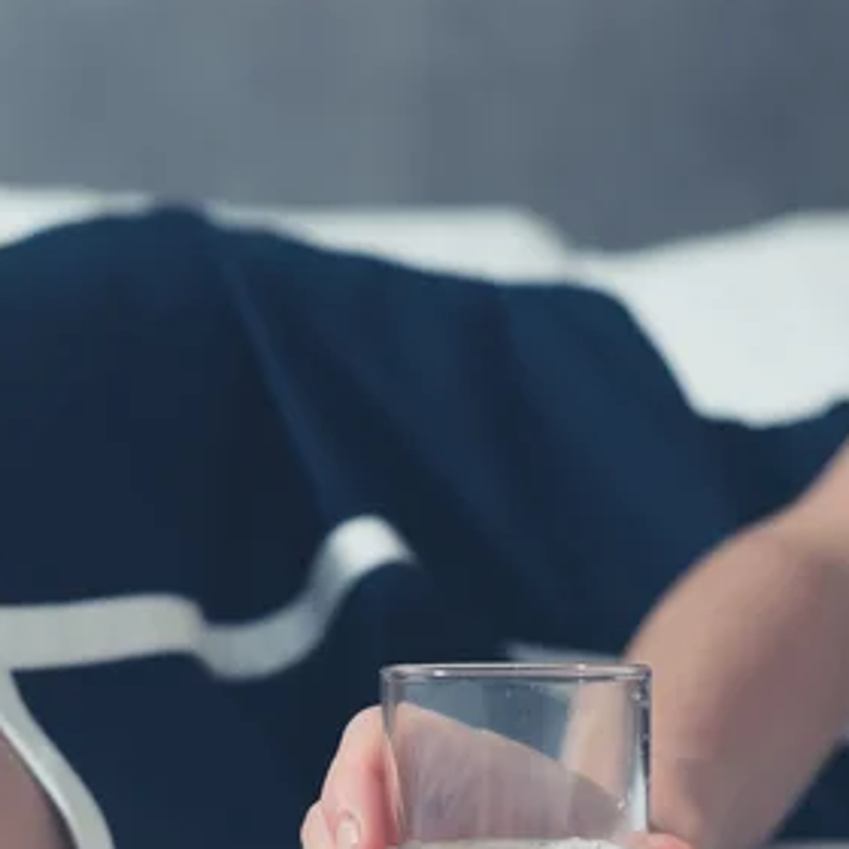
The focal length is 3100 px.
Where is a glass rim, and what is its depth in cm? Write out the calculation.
Position in the image: (516, 671)
Endpoints: (380, 671), (650, 671)
Size in pixels = 650 - 380 = 270 px
True size ≈ 7.5 cm
Depth = focal length × true size / size in pixels = 3100 × 7.5 / 270 = 86.1 cm
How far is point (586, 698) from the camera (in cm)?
85.8
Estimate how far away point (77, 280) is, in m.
1.191
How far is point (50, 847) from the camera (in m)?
1.052
